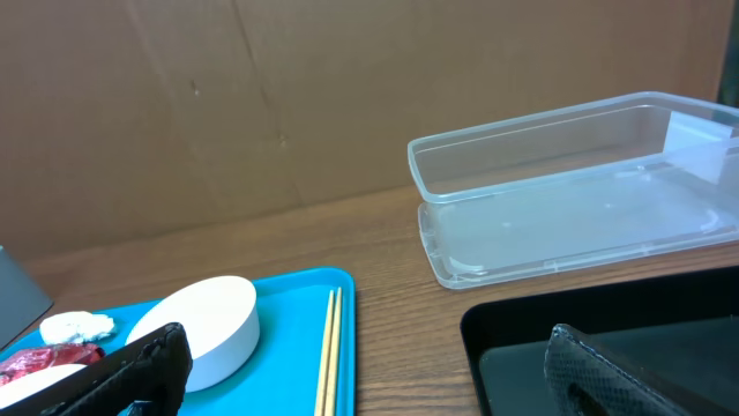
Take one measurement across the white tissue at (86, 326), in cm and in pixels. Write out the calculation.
Physical size: about 8.5 cm
Opposite edges: (39, 328), (113, 325)
Apparent size = sqrt((113 - 39)^2 + (328 - 325)^2) = 74 px
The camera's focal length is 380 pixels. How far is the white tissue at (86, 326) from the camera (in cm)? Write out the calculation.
Distance = focal length * physical size / apparent size = 380 * 8.5 / 74 = 43.6 cm
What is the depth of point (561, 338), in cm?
8.8
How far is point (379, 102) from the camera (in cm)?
57.7
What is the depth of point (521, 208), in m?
0.345
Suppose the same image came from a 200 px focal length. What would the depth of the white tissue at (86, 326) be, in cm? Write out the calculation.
Distance = focal length * physical size / apparent size = 200 * 8.5 / 74 = 23.0 cm
